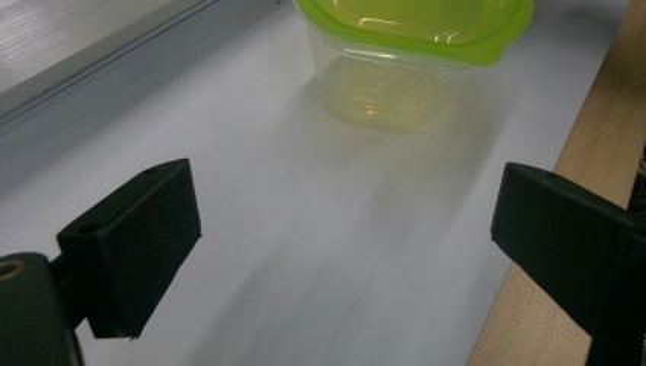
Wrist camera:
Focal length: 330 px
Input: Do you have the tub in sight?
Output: Yes.
